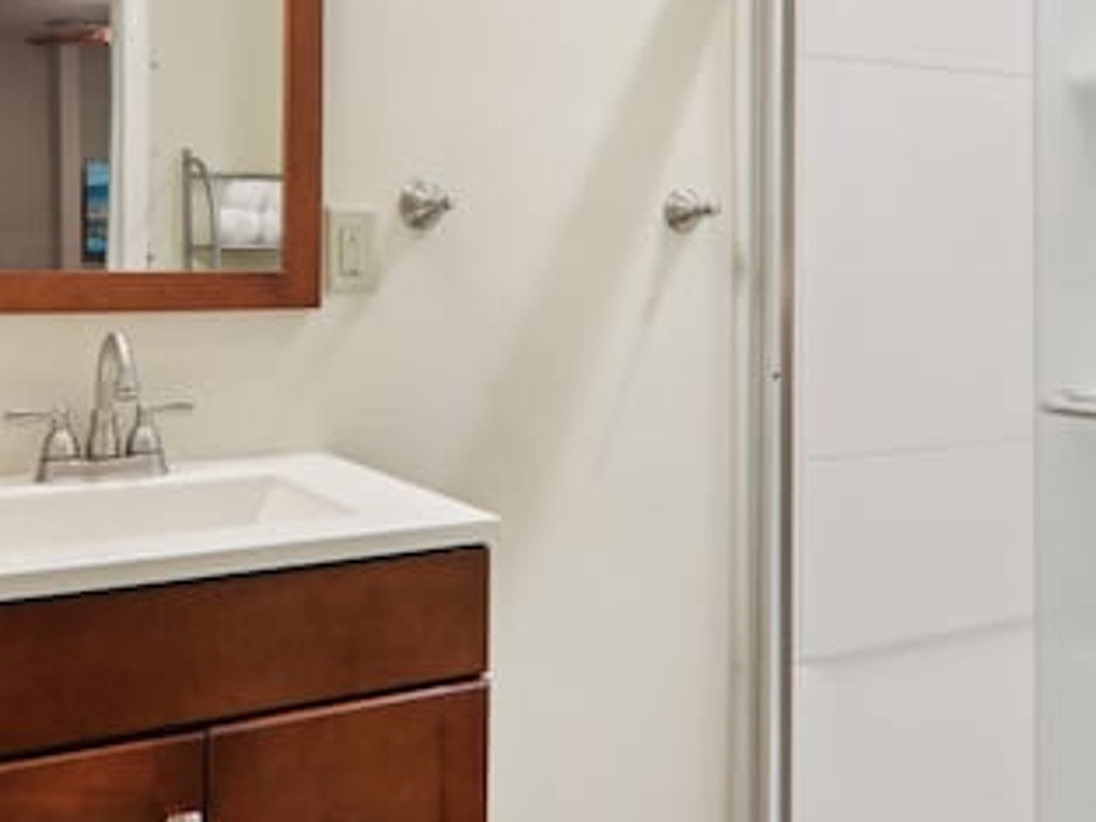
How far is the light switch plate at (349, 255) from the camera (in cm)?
170.4
